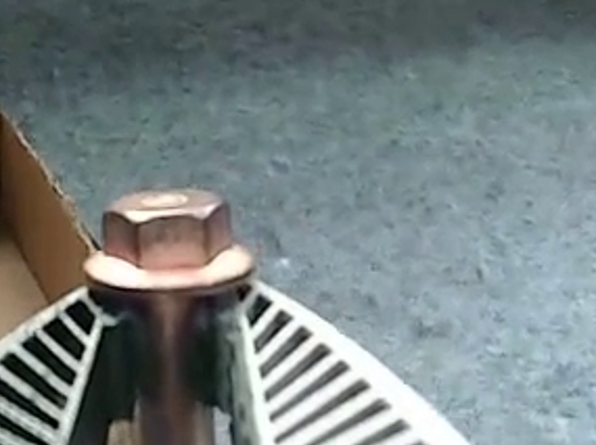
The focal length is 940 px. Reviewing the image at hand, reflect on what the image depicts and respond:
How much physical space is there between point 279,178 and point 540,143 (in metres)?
0.143

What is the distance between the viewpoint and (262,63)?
0.468 metres

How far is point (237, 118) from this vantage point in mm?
431

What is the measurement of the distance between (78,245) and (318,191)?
0.138m

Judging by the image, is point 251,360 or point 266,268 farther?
point 266,268

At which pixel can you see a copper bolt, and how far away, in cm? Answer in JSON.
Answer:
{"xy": [168, 255], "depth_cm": 12.0}

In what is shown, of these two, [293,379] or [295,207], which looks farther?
[295,207]

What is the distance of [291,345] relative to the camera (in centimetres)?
11.3

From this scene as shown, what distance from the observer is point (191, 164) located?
0.402 meters

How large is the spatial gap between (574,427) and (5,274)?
21.0 centimetres

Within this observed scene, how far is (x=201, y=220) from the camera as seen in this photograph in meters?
0.120

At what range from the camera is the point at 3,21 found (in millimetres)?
442

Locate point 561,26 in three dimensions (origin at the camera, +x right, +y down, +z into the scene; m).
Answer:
(0.154, -0.116, 0.566)

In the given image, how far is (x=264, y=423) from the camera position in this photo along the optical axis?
10.1 cm

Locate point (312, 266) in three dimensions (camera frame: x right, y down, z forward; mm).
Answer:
(6, 17, 376)

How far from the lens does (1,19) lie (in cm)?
44.3

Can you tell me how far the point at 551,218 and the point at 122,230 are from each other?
0.340 metres

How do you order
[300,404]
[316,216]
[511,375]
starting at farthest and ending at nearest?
[316,216]
[511,375]
[300,404]
